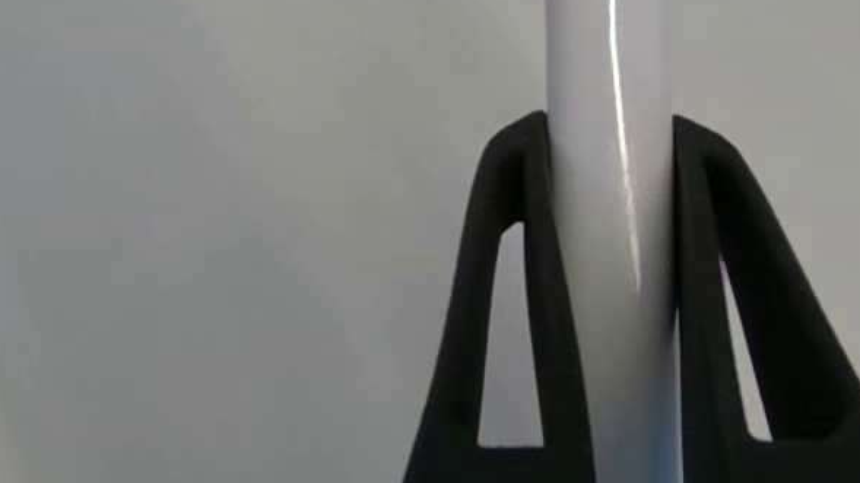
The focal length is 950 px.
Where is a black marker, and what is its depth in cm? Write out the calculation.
Position in the image: (609, 94)
Edges: (550, 130), (672, 126)
Size in the image = sqrt((672 - 550)^2 + (130 - 126)^2) = 122 px
Actual size ≈ 1.5 cm
Distance = focal length * actual size / size in the image = 950 * 1.5 / 122 = 11.7 cm
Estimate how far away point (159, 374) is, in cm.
20.2
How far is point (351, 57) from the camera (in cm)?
22.8
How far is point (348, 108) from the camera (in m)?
0.224
